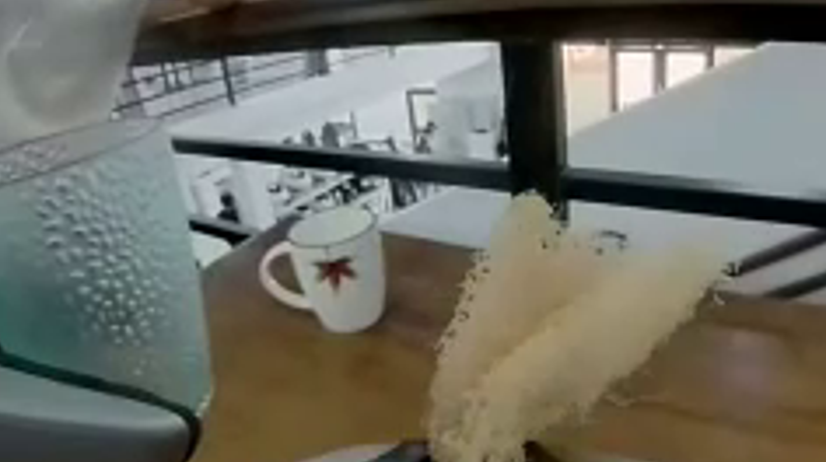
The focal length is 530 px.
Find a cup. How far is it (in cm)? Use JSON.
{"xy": [330, 250], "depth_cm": 40.2}
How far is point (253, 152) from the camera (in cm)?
84.9
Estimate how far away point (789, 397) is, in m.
0.319
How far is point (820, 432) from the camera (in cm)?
28.6
